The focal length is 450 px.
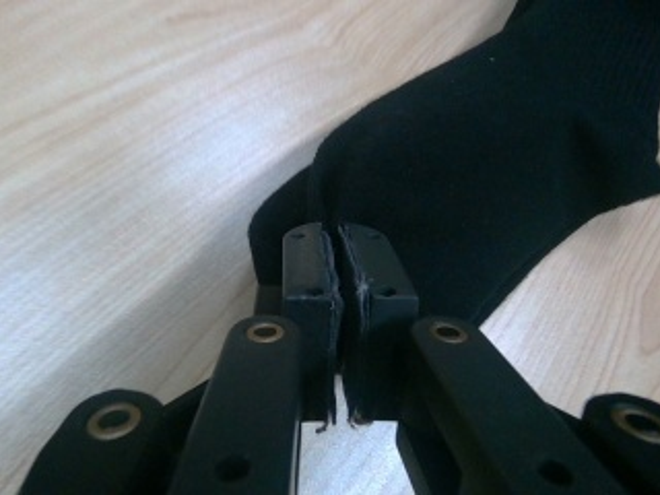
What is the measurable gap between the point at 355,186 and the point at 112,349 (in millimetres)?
96

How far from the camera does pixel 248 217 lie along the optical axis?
0.509 feet

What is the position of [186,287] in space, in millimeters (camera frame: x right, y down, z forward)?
(-46, 13, 140)

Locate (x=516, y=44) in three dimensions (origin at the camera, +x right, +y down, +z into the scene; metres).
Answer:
(0.084, -0.093, 0.211)

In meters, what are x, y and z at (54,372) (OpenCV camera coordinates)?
(-0.078, 0.036, 0.120)

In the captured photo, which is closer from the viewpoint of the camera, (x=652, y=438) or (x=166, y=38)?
(x=652, y=438)

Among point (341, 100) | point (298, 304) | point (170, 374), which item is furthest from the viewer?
point (341, 100)

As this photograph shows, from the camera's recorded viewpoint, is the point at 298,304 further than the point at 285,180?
No

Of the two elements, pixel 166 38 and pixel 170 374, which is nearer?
pixel 170 374

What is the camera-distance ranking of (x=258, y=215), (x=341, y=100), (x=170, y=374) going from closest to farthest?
(x=170, y=374)
(x=258, y=215)
(x=341, y=100)

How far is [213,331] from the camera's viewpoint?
0.14 meters

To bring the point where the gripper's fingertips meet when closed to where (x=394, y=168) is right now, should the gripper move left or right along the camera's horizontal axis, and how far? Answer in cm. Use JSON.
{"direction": "right", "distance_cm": 2.5}

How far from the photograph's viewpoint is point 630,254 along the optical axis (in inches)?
7.96

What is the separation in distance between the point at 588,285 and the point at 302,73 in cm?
14.5

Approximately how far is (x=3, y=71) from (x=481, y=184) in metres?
0.18

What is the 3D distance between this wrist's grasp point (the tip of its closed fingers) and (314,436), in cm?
5.4

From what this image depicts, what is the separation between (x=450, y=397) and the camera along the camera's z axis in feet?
0.20

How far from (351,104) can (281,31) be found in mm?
45

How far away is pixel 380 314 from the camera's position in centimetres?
8.2

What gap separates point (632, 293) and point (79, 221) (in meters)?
0.21

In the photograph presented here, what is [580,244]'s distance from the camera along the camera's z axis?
196 mm

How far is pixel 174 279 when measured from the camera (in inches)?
5.51

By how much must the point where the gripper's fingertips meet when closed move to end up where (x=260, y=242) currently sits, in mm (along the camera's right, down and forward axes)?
(-22, -9, 34)

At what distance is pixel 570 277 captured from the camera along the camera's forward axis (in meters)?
0.19

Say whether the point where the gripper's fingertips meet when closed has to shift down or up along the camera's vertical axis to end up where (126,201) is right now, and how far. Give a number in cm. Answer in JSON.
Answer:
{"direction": "up", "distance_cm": 2.3}

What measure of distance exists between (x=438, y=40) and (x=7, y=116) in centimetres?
18.6

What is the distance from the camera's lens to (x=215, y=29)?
7.13 inches
